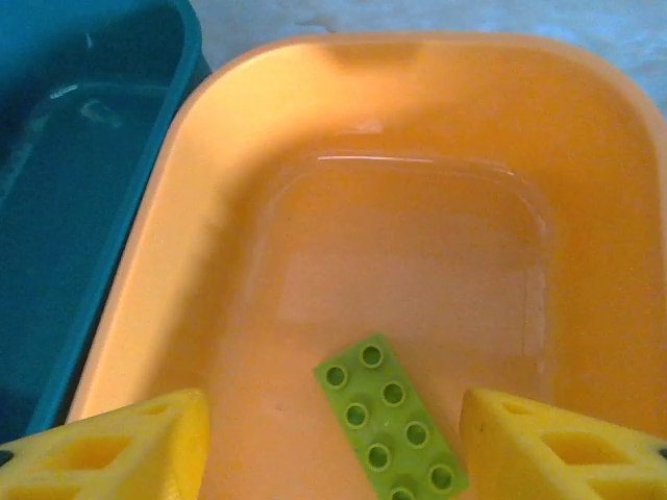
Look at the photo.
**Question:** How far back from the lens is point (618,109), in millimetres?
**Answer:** 125

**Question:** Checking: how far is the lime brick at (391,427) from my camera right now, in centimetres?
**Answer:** 15.4

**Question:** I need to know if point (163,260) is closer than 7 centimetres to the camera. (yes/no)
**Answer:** no

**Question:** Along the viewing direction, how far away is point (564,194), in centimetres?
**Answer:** 16.4

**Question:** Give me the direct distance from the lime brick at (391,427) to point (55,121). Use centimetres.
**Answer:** 26.2

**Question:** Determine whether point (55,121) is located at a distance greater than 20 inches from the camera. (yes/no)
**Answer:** no

